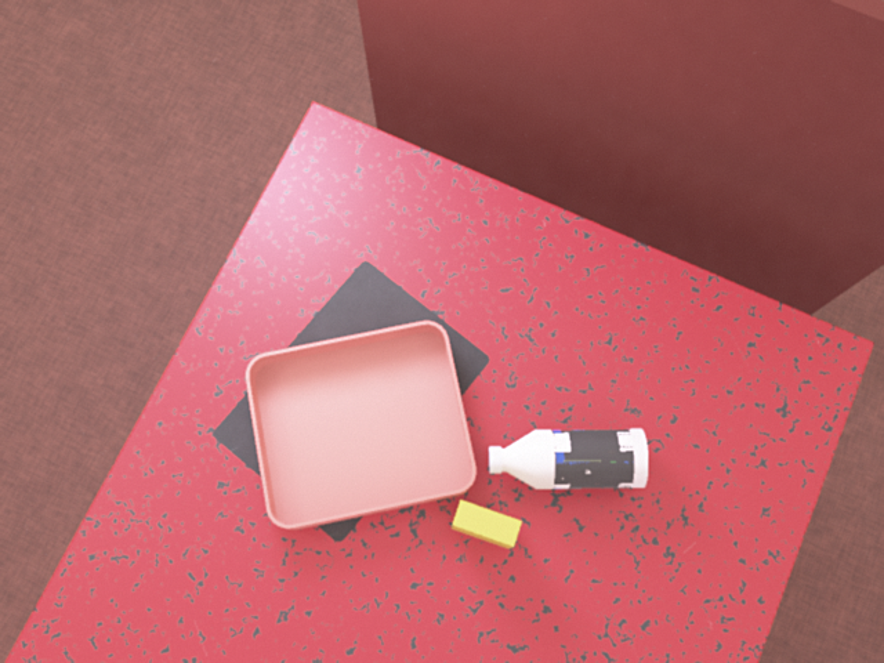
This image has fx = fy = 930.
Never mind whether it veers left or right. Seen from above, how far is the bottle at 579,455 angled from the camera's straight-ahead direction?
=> 90 degrees.
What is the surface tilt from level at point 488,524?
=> 0 degrees.
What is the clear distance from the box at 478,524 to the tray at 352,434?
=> 1.1 cm.
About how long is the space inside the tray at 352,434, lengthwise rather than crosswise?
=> 23.3 cm.
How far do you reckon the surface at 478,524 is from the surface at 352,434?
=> 20.1 cm.
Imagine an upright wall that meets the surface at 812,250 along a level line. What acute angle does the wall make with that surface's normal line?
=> 90 degrees.
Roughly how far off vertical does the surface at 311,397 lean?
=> 90 degrees.
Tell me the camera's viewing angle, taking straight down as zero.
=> 14 degrees.
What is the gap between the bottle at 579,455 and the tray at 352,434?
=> 1.6 cm.
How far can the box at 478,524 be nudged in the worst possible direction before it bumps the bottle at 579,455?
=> 4.3 cm.
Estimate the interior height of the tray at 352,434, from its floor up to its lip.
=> 3.8 cm.
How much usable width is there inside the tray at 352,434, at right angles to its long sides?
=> 19.8 cm.
